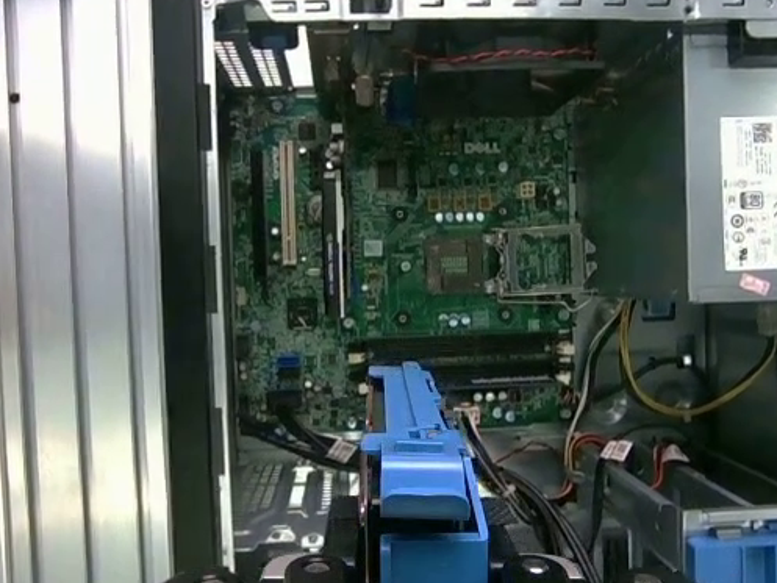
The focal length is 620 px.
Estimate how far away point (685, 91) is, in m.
0.314
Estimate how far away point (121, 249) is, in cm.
45.8
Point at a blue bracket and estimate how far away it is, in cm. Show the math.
Location: (432, 530)
Endpoints: (378, 514), (480, 505)
Apparent span = sqrt((480 - 378)^2 + (514 - 505)^2) = 102 px
Physical span: about 2.2 cm
Depth = focal length * physical span / apparent span = 620 * 2.2 / 102 = 13.4 cm
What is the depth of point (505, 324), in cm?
45.4
